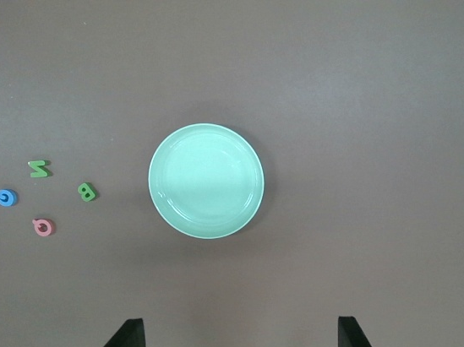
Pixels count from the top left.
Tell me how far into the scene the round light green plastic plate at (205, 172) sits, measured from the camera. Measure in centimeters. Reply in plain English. The round light green plastic plate at (205, 172) is at a depth of 57 cm.
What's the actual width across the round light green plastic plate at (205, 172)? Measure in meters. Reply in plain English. From the image, the width of the round light green plastic plate at (205, 172) is estimated at 0.20 m.
